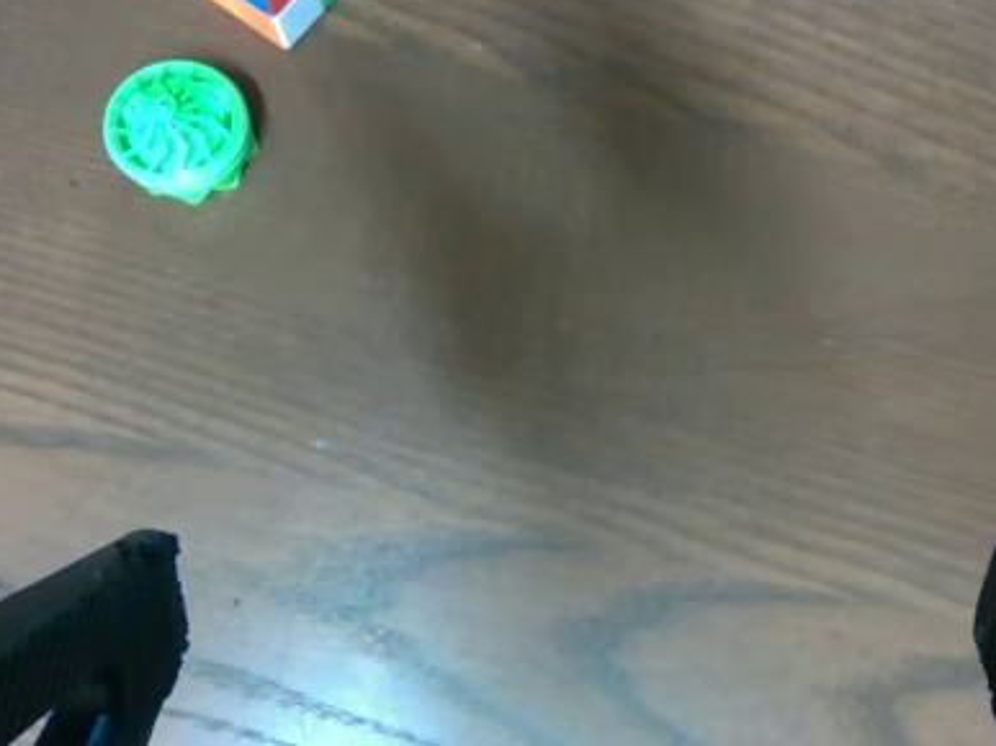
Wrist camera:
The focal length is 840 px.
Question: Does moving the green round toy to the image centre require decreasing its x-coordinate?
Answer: no

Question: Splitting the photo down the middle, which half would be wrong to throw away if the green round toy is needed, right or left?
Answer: left

